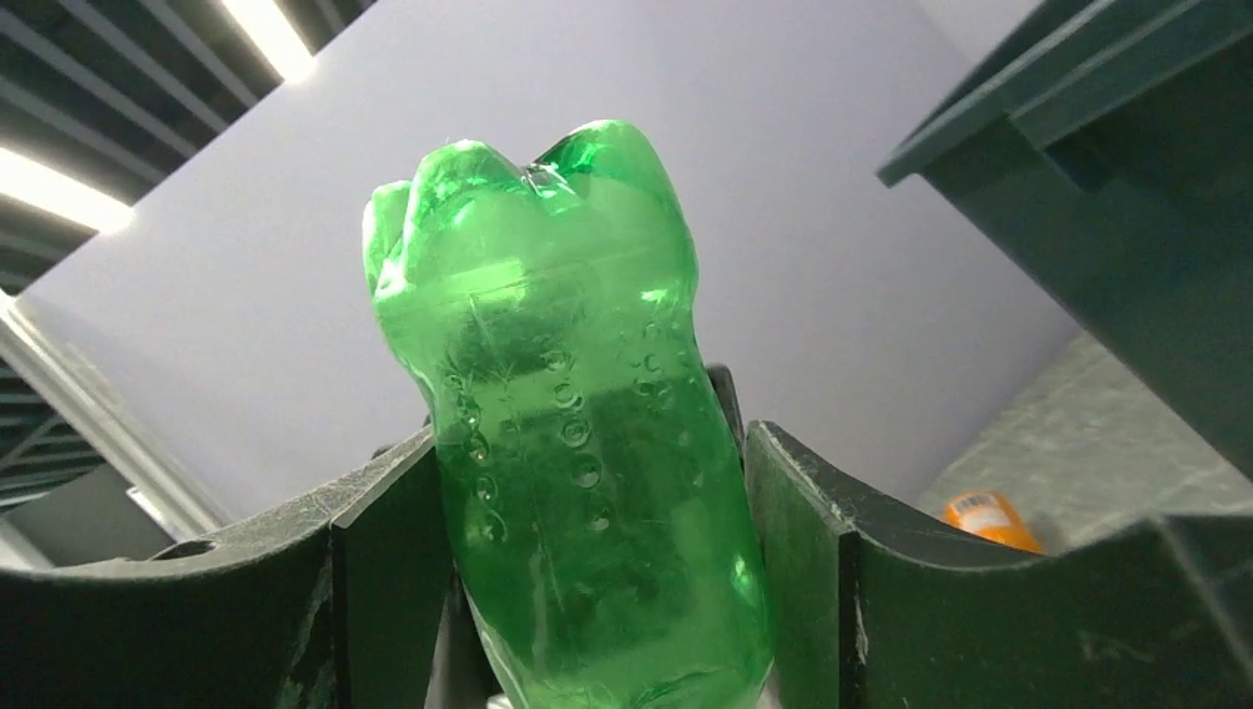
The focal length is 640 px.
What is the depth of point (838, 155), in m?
0.776
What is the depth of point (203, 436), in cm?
69.8
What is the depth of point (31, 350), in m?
0.660
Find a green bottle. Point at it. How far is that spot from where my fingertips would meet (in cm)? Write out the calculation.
Where the fingertips would meet: pixel (613, 432), depth: about 14.9 cm
Green bottle: pixel (532, 259), depth: about 10.5 cm
Ahead = object depth - fingertip depth = 10.5 - 14.9 = -4.4 cm
Right of the fingertips: about -1.2 cm
Down from the fingertips: about -3.4 cm
Total distance = sqrt(ahead^2 + right^2 + down^2) = sqrt((-4.4)^2 + (-1.2)^2 + (-3.4)^2) = 5.7 cm
